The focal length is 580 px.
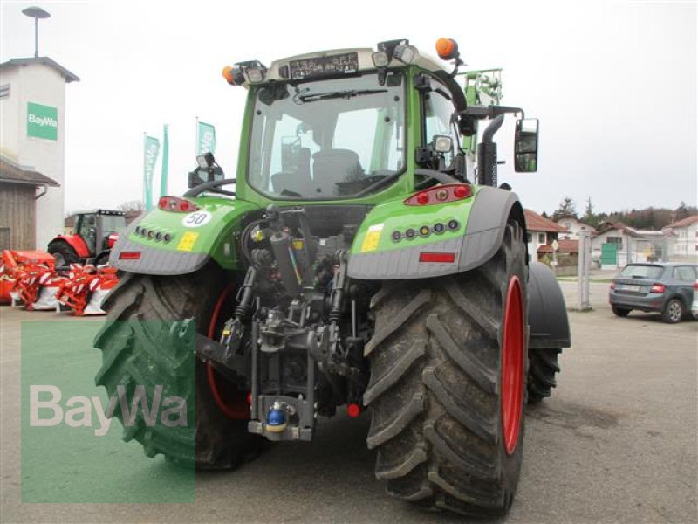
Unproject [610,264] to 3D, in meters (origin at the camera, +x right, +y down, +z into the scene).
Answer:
(19.10, 0.16, 42.41)

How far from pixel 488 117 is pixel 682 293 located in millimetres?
12227

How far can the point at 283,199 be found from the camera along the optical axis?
3949 mm

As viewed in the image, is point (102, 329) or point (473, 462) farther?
point (102, 329)

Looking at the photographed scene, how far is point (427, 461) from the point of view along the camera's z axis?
2.76 m

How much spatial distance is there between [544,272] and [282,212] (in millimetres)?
3019

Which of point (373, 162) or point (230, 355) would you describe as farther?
point (373, 162)

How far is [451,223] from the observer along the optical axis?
2.87 meters

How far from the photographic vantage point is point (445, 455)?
107 inches

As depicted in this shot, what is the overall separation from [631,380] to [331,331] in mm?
5323

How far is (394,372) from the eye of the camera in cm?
277

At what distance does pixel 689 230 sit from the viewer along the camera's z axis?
61.0 meters

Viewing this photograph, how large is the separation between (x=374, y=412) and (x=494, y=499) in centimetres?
71

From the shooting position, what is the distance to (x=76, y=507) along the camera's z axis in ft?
10.7

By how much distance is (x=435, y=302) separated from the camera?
9.25 ft

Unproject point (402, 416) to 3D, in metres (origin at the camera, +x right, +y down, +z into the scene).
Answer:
(0.26, 0.73, 2.76)

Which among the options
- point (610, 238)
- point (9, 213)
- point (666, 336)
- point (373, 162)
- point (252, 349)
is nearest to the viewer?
point (252, 349)

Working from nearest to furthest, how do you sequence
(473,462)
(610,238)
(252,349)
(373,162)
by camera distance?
1. (473,462)
2. (252,349)
3. (373,162)
4. (610,238)

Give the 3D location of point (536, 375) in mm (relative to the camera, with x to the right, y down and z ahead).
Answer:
(1762, 1063, 5461)

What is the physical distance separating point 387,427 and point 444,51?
2.37 meters

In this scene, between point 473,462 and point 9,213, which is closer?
point 473,462

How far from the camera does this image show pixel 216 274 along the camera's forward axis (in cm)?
362

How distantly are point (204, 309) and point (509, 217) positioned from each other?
6.28ft
